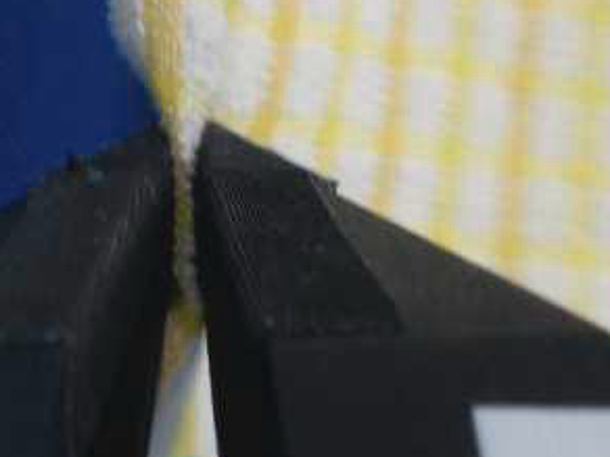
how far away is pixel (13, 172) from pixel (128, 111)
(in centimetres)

2.0 cm

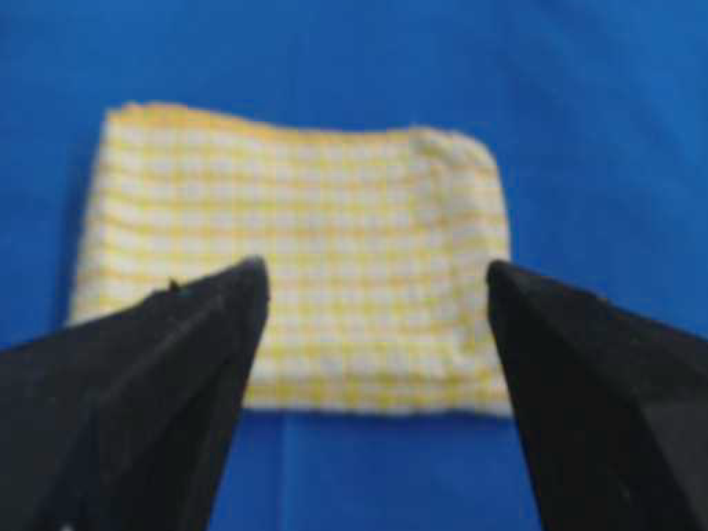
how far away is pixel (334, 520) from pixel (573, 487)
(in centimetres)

22.2 cm

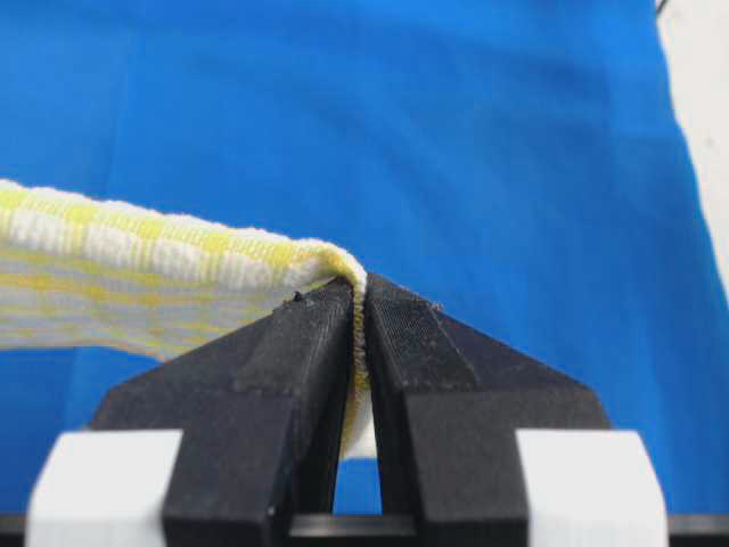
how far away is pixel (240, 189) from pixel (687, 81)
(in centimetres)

29.7 cm

